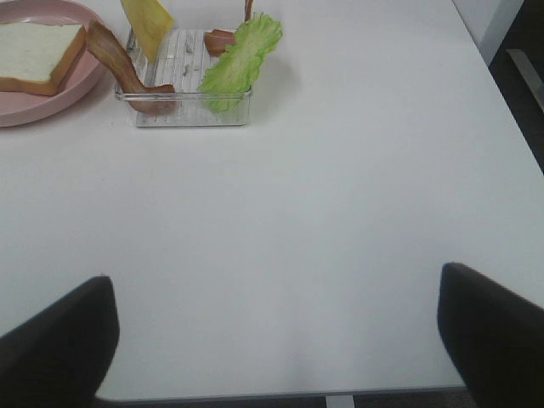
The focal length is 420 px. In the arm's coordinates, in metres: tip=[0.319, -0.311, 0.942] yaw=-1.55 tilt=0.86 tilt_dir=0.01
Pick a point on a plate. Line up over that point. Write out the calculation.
Plate: at (21, 108)
Where the gripper would land: (259, 373)
Offset right in the picture ≈ -0.253 m
Offset up in the picture ≈ 0.260 m
Picture right, in the arm's axes = (cos(yaw), sin(yaw)) = (cos(-1.55), sin(-1.55)) = (0.021, -1.000)
Picture up, in the arm's axes = (-sin(yaw), cos(yaw)) = (1.000, 0.021)
Move = offset right × picture right + offset up × picture up = -0.253 × (0.021, -1.000) + 0.260 × (1.000, 0.021) = (0.255, 0.258) m
Target = tip + move = (0.319, -0.311) + (0.255, 0.258) = (0.574, -0.053) m
Length of the move = √(0.255² + 0.258²) = 0.363 m
Already lined up (within 0.02 m)? 0.363 ≥ 0.02, so no
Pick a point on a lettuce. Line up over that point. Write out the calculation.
Lettuce: at (236, 70)
Where the gripper would land: (259, 373)
Offset right in the picture ≈ -0.027 m
Offset up in the picture ≈ 0.286 m
Picture right, in the arm's axes = (cos(yaw), sin(yaw)) = (cos(-1.55), sin(-1.55)) = (0.021, -1.000)
Picture up, in the arm's axes = (-sin(yaw), cos(yaw)) = (1.000, 0.021)
Move = offset right × picture right + offset up × picture up = -0.027 × (0.021, -1.000) + 0.286 × (1.000, 0.021) = (0.285, 0.033) m
Target = tip + move = (0.319, -0.311) + (0.285, 0.033) = (0.604, -0.278) m
Length of the move = √(0.285² + 0.033²) = 0.287 m
Already lined up (within 0.02 m)? 0.287 ≥ 0.02, so no
